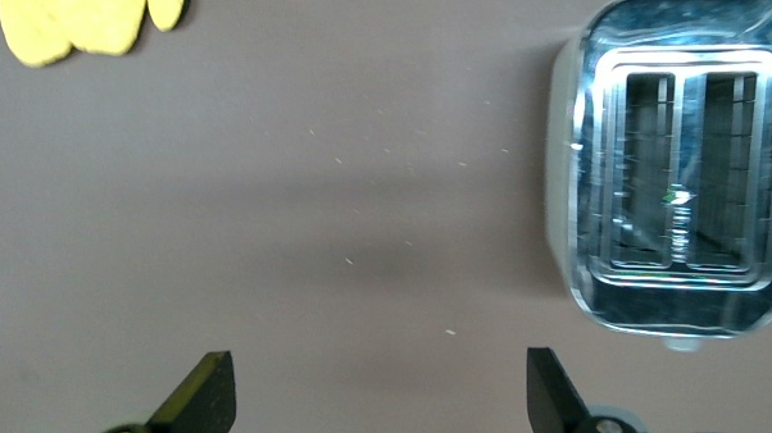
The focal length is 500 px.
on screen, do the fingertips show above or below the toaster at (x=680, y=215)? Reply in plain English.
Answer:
In the frame, the fingertips are below the toaster at (x=680, y=215).
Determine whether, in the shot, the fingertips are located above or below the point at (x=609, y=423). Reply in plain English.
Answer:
The fingertips appear above the point at (x=609, y=423) in the shot.
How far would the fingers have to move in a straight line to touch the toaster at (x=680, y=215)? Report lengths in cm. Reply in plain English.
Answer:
The toaster sits 27.7 centimetres from the gripper's fingertips.
